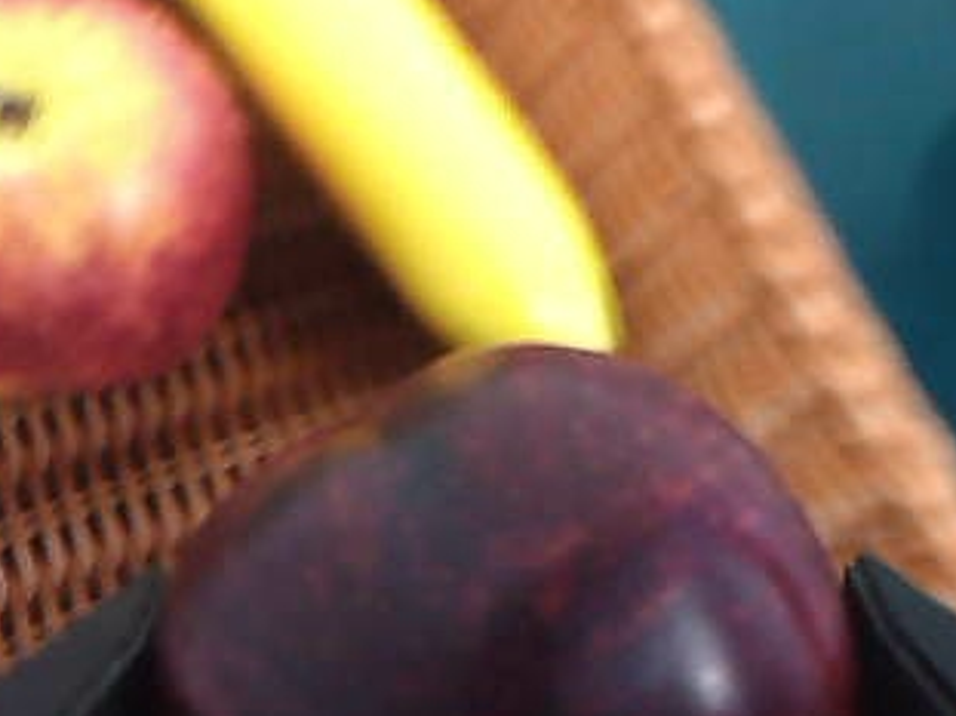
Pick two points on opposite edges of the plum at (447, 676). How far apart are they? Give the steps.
Real size ≈ 5.1 cm
Edge pixels: (158, 676), (856, 676)
Size in the image = 856 - 158 = 698 px
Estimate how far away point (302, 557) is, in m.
0.101
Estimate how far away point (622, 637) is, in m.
0.093
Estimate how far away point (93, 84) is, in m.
0.221
